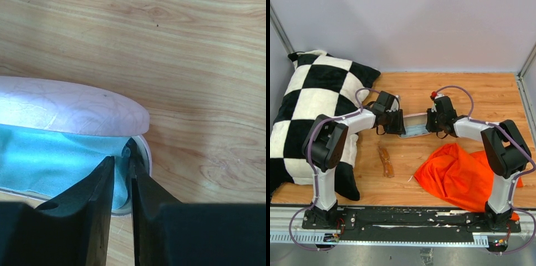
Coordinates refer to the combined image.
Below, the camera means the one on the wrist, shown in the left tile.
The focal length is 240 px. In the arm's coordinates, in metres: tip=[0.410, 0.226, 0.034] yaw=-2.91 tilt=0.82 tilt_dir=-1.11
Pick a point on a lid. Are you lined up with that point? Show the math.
Lid: pixel (20, 102)
Where the gripper would land if lowered straight down: (121, 162)
Gap right in the picture ≈ -0.024 m
Gap up in the picture ≈ 0.036 m
Picture right, in the arm's axes = (cos(yaw), sin(yaw)) = (cos(-2.91), sin(-2.91)) = (-0.973, -0.230)
Picture up, in the arm's axes = (-sin(yaw), cos(yaw)) = (0.230, -0.973)
Move = gap right * picture right + gap up * picture up = -0.024 * (-0.973, -0.230) + 0.036 * (0.230, -0.973) = (0.032, -0.030) m
Goal = tip + move = (0.410, 0.226) + (0.032, -0.030) = (0.442, 0.196) m
Length of the move = sqrt(0.032^2 + (-0.030)^2) = 0.044 m
Lined up (within 0.02 m)? 0.044 >= 0.02, so no
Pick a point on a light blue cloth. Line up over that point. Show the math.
Light blue cloth: pixel (37, 155)
Where the gripper would land if lowered straight down: (121, 162)
Gap right in the picture ≈ -0.061 m
Gap up in the picture ≈ 0.002 m
Picture right, in the arm's axes = (cos(yaw), sin(yaw)) = (cos(-2.91), sin(-2.91)) = (-0.973, -0.230)
Picture up, in the arm's axes = (-sin(yaw), cos(yaw)) = (0.230, -0.973)
Move = gap right * picture right + gap up * picture up = -0.061 * (-0.973, -0.230) + 0.002 * (0.230, -0.973) = (0.060, 0.012) m
Goal = tip + move = (0.410, 0.226) + (0.060, 0.012) = (0.470, 0.238) m
Length of the move = sqrt(0.060^2 + 0.012^2) = 0.061 m
Lined up to begin with (within 0.02 m)? 0.061 >= 0.02, so no
